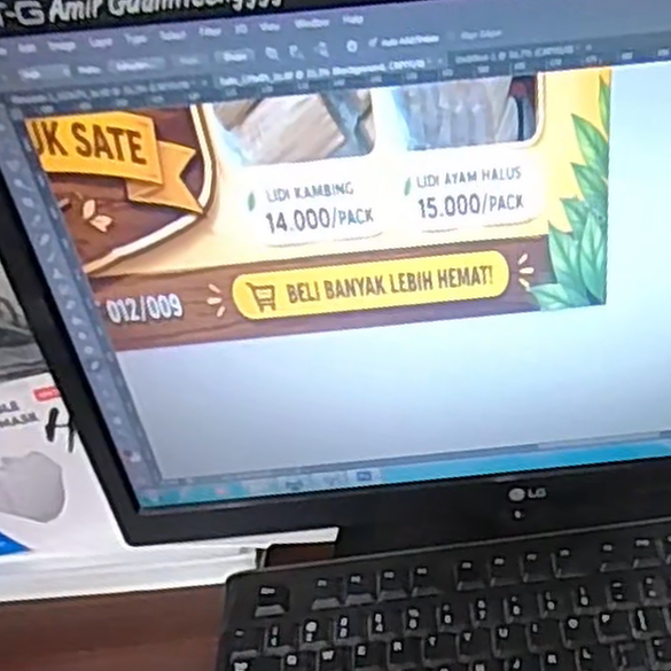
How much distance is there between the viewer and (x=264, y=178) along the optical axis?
37.9 cm

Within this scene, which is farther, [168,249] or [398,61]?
[168,249]

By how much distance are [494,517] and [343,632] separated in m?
0.13

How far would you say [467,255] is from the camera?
1.277ft

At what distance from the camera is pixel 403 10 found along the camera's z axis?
34.2cm

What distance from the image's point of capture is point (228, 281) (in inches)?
15.98

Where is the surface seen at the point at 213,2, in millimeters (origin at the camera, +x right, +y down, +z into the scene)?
(-41, -119, 341)

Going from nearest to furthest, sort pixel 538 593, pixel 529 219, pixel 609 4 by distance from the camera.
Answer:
pixel 609 4
pixel 529 219
pixel 538 593

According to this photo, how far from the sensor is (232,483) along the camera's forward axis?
469mm

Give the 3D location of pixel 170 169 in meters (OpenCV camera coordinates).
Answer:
(-0.065, -0.067, 0.381)

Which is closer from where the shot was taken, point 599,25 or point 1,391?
point 599,25

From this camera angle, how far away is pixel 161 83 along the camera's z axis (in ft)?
1.19

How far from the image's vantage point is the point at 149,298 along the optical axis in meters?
0.41

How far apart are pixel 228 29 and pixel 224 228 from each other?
0.08 meters

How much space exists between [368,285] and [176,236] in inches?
3.34

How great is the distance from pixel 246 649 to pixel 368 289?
21.4 cm

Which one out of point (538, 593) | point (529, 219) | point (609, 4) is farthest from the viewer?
point (538, 593)

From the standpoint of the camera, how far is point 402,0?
34.0cm

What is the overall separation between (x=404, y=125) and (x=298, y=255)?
7.5cm

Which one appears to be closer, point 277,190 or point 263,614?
point 277,190

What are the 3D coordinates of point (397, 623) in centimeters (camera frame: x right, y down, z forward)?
(3.4, 16.0, 46.5)

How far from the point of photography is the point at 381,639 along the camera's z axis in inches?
18.05

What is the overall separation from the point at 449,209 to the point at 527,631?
9.09 inches
